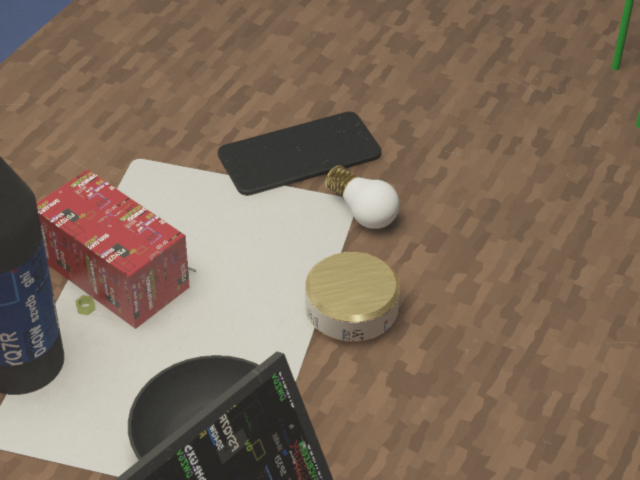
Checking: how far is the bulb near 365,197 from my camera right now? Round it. 4 ft
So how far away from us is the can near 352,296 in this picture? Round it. 4 ft
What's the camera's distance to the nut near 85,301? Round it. 4 ft
